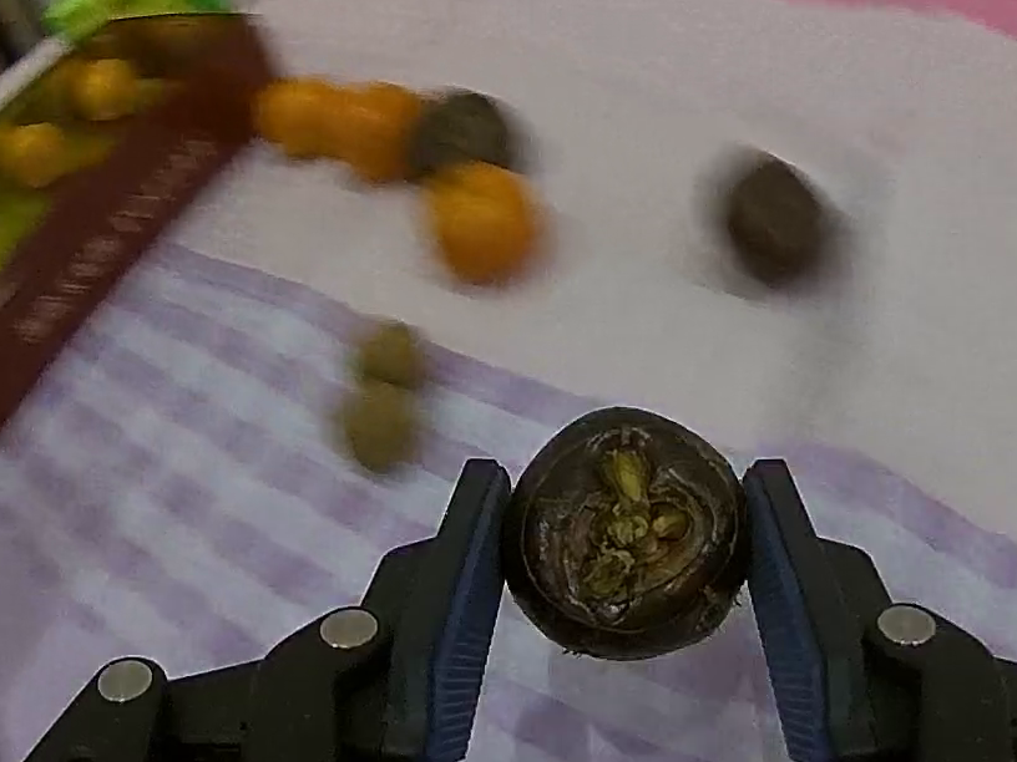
object width the dark round fruit at <623, 527>:
3.6 cm.
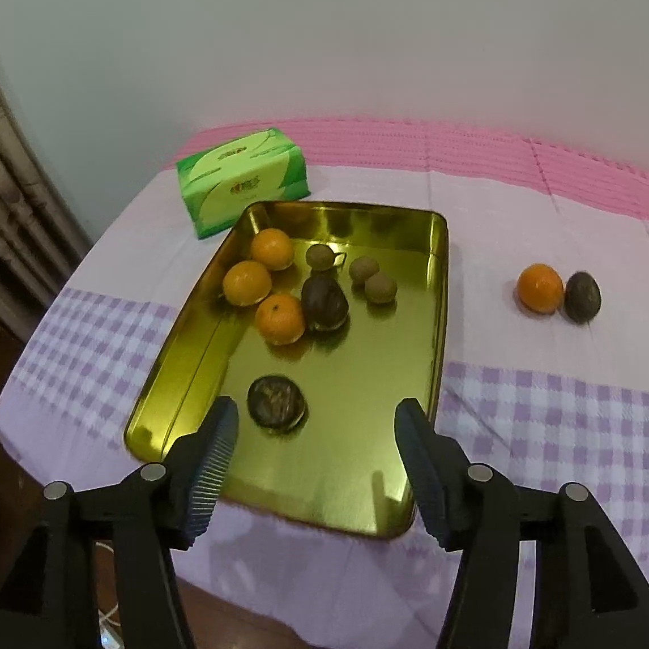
object width the orange at <280, 316>:
3.5 cm.
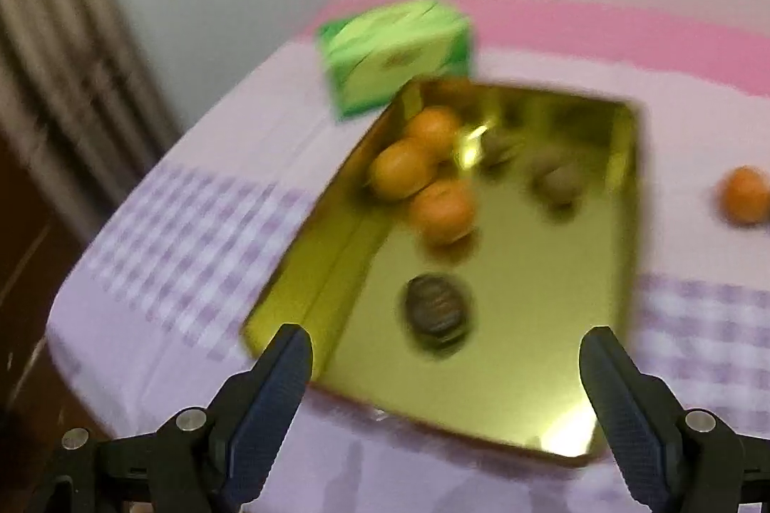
object width the gold tray:
18.9 cm.
